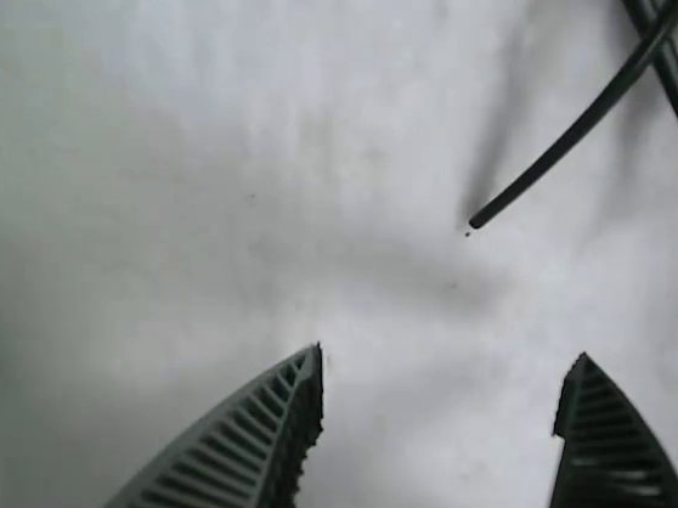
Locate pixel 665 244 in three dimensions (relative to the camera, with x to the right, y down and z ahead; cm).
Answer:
(7.8, -0.2, 12.9)

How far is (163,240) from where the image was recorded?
5.42 inches

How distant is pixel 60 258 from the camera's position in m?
0.14

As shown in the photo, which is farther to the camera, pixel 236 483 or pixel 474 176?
pixel 474 176

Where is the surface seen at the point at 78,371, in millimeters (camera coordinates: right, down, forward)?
(-70, 32, 151)

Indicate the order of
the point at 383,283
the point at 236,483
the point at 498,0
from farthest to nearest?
the point at 383,283, the point at 498,0, the point at 236,483

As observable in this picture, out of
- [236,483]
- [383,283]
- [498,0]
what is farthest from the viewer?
[383,283]

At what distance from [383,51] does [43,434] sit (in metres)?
0.14

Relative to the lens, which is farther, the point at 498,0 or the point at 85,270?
the point at 85,270

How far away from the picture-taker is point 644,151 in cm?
12.3

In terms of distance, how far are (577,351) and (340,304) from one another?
62 mm

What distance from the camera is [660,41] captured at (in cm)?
10.2

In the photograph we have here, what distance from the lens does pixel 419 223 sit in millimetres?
132

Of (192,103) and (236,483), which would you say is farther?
(192,103)

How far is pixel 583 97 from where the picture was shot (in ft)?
0.40

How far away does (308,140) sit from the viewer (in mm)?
128

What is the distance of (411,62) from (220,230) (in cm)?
6.0

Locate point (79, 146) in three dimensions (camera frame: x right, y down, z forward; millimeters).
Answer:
(-61, -25, 132)

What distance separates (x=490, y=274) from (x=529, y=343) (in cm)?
2.2

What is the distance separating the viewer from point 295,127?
0.13 metres

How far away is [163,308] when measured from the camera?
14.3 cm

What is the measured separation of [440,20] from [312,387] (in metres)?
0.08

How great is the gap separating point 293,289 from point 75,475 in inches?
3.47
